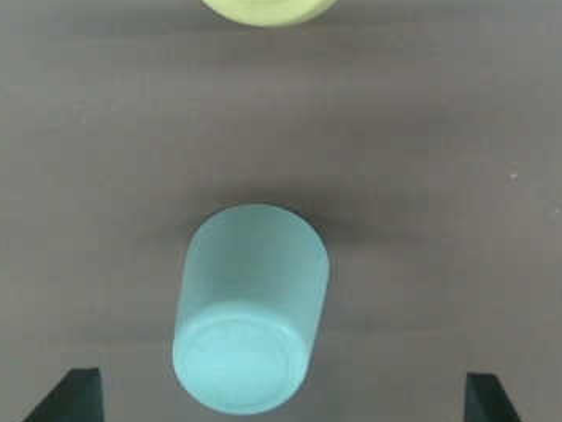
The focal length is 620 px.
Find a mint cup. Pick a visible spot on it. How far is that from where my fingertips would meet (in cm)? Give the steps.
Where the fingertips would meet: pixel (290, 387), depth ≈ 16.4 cm
Mint cup: pixel (257, 265), depth ≈ 27.1 cm
Ahead = object depth - fingertip depth = 27.1 - 16.4 = 10.7 cm
Right of the fingertips ≈ -2.1 cm
Down from the fingertips ≈ -1.5 cm
Straight-line distance = √(ahead² + right² + down²) = √(10.7² + (-2.1)² + (-1.5)²) = 11.0 cm
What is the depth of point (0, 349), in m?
0.343
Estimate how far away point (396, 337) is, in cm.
34.7
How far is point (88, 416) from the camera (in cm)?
14.2
